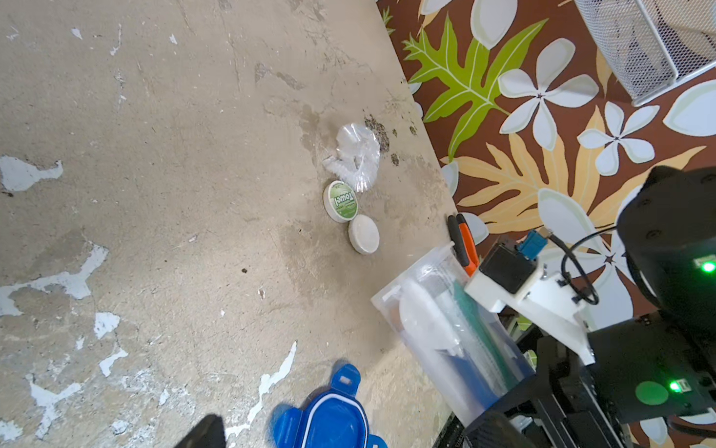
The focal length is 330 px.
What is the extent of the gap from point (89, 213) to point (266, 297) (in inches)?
5.44

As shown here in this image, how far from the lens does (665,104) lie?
1.525 feet

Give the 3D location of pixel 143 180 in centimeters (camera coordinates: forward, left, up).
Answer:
(24.9, 16.1, 3.0)

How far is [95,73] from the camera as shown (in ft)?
0.818

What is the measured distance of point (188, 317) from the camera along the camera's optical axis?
0.241 meters

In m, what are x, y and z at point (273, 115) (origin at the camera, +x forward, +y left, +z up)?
(0.361, 0.091, 0.108)

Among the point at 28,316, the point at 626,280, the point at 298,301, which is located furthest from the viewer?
the point at 626,280

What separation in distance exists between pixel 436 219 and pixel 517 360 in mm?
317

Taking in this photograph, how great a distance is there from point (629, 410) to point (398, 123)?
450mm

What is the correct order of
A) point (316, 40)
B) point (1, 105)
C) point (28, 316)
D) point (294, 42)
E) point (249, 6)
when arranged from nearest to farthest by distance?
point (28, 316), point (1, 105), point (249, 6), point (294, 42), point (316, 40)

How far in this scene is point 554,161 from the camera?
22.14 inches

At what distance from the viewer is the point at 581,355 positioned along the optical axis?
216 mm

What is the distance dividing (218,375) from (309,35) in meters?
0.399

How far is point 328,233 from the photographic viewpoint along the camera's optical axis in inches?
14.51

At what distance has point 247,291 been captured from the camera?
0.280 m

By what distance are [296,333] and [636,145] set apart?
54.5 centimetres

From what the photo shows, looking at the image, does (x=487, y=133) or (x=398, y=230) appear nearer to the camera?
(x=398, y=230)

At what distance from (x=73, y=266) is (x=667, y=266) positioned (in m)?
0.335

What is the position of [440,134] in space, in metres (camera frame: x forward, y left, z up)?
(0.679, -0.168, 0.168)

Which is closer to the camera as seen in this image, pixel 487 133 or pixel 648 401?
pixel 648 401

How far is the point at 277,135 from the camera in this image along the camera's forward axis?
1.172 feet

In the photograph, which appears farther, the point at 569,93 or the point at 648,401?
the point at 569,93

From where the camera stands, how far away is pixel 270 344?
0.918 ft
